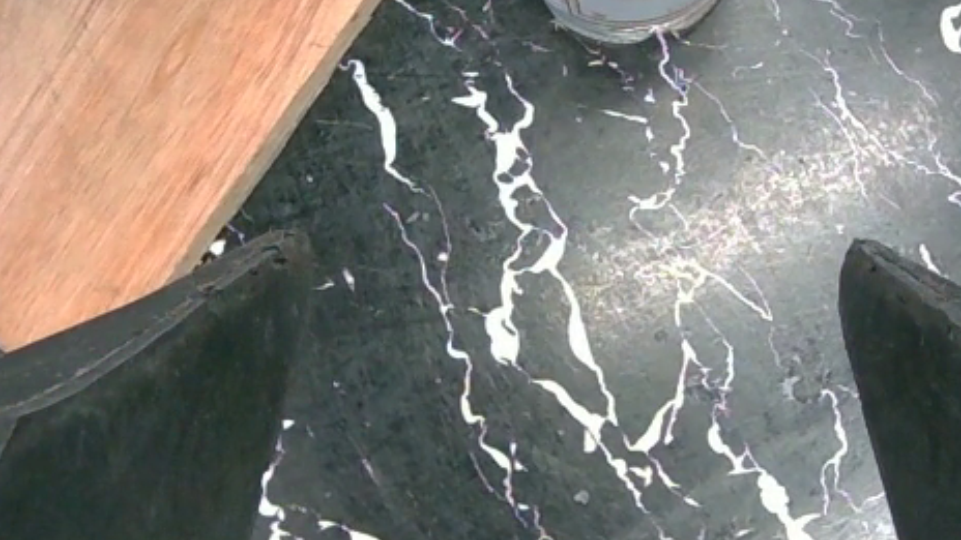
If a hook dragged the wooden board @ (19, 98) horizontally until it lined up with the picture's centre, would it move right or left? Right
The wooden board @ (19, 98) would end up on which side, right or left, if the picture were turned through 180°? Right
